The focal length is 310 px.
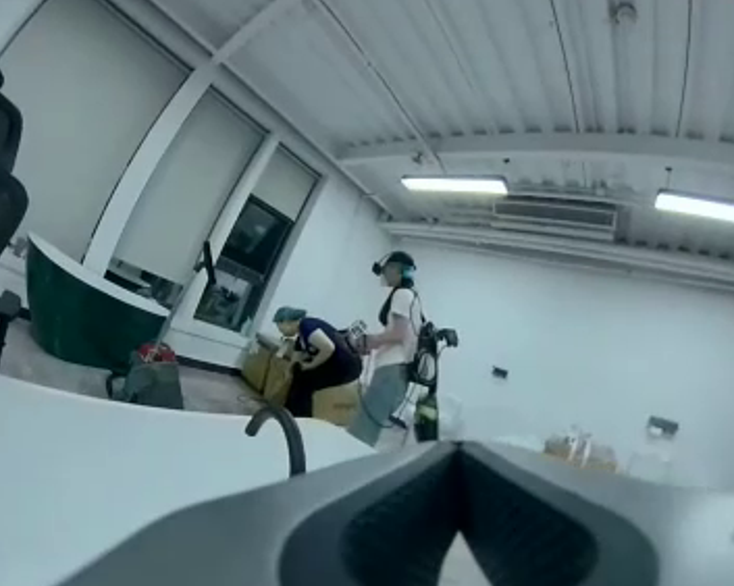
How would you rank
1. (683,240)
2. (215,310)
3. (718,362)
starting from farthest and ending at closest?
(215,310), (683,240), (718,362)

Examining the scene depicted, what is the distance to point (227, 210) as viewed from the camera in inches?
121.12

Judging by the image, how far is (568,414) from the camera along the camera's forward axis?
2.458 m

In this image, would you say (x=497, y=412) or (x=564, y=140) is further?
(x=497, y=412)

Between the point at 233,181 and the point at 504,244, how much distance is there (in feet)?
9.659

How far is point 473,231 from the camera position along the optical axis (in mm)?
3312

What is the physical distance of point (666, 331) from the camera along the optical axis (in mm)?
2063

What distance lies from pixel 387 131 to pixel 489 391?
2875mm

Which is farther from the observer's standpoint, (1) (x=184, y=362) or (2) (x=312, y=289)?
(2) (x=312, y=289)

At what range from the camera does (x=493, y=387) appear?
119.07 inches

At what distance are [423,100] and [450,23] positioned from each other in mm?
761

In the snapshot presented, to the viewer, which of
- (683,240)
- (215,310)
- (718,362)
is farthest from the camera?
(215,310)

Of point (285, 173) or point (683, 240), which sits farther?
point (285, 173)

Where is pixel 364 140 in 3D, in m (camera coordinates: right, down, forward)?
(-0.072, -1.620, 3.163)

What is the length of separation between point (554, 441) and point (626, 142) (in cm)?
227.2

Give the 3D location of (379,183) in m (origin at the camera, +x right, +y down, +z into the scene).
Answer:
(0.125, -1.386, 3.871)

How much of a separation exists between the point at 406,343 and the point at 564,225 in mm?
2041

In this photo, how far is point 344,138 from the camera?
328.9 cm

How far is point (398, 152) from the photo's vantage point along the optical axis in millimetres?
2834

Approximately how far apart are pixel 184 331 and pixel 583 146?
3.750 metres

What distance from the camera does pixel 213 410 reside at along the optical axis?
2362mm

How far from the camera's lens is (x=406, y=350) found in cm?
167.5

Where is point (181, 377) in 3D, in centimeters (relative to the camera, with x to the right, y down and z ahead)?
(-169.5, 74.7, 273.5)
